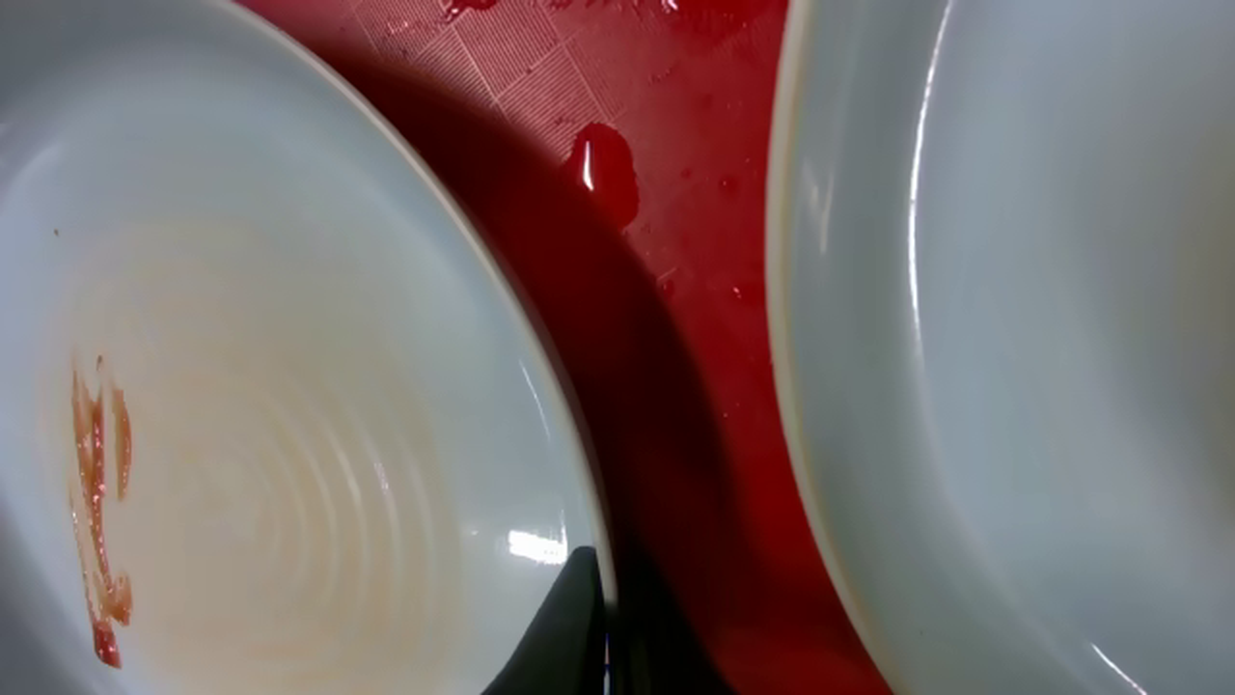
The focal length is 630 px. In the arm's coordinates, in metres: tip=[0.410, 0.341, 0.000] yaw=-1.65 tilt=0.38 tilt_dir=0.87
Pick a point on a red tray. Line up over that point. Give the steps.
Red tray: pixel (581, 107)
Going straight down, the gripper lands at: (613, 570)
Error right in the image ≈ -0.006 m
Error up in the image ≈ 0.068 m
Image right, in the arm's axes = (cos(yaw), sin(yaw)) = (cos(-1.65), sin(-1.65)) = (-0.079, -0.997)
Image up, in the arm's axes = (-sin(yaw), cos(yaw)) = (0.997, -0.079)
Move = error right · image right + error up · image up = -0.006 · (-0.079, -0.997) + 0.068 · (0.997, -0.079) = (0.068, 0.001) m
Target = tip + move = (0.410, 0.341) + (0.068, 0.001) = (0.478, 0.342) m
Distance to move = √(0.068² + 0.001²) = 0.068 m
Already lined up (within 0.02 m)? 0.068 ≥ 0.02, so no
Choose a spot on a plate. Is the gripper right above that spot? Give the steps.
Plate: pixel (251, 277)
Going straight down, the gripper lands at: (613, 570)
Error right in the image ≈ -0.067 m
Error up in the image ≈ 0.043 m
Image right, in the arm's axes = (cos(yaw), sin(yaw)) = (cos(-1.65), sin(-1.65)) = (-0.079, -0.997)
Image up, in the arm's axes = (-sin(yaw), cos(yaw)) = (0.997, -0.079)
Move = error right · image right + error up · image up = -0.067 · (-0.079, -0.997) + 0.043 · (0.997, -0.079) = (0.048, 0.063) m
Target = tip + move = (0.410, 0.341) + (0.048, 0.063) = (0.458, 0.404) m
Distance to move = √(0.048² + 0.063²) = 0.079 m
Lined up (within 0.02 m)? 0.079 ≥ 0.02, so no
